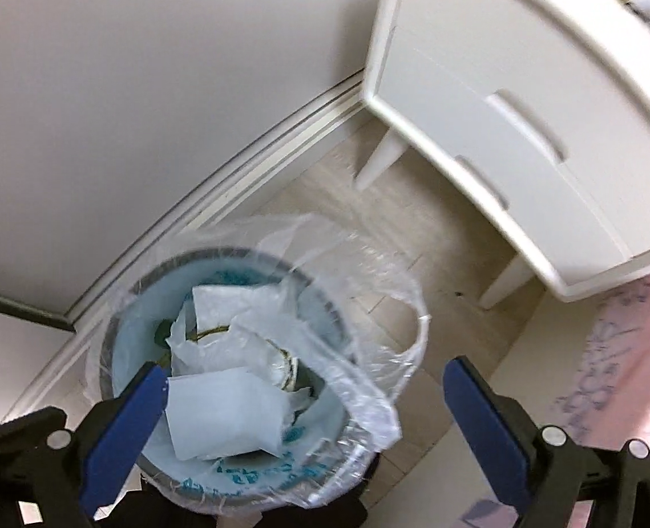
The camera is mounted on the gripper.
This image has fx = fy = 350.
Q: How far is the bin at x=120, y=333 from me, looking through this camera in meters?
A: 0.30 m
Q: Is it the case that the surface at x=436, y=320 lies farther from the camera than the surface at x=283, y=464? Return a boolean.
A: true
Q: Quick one: depth of the surface at x=307, y=293 in meters?
A: 0.32 m
